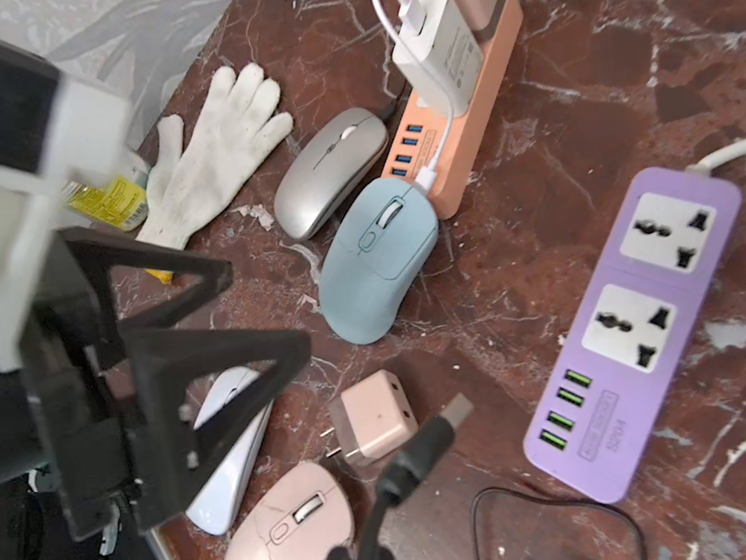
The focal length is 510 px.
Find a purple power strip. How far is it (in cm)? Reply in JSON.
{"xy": [634, 324], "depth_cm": 25.1}
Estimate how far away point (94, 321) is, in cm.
18.8
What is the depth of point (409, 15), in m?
0.283
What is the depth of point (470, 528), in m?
0.289
